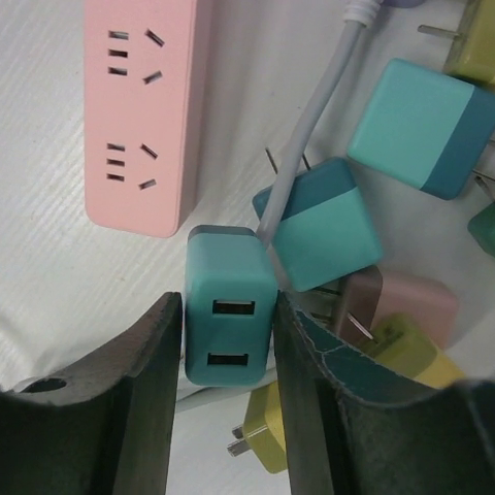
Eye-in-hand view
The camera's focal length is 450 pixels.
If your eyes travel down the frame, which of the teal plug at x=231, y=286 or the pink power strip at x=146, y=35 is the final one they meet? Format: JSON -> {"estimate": "the teal plug"}
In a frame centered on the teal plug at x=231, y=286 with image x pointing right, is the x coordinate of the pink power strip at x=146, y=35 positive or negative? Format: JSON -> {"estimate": "negative"}
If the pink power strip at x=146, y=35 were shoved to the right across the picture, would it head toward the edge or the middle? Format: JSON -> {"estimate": "the middle"}
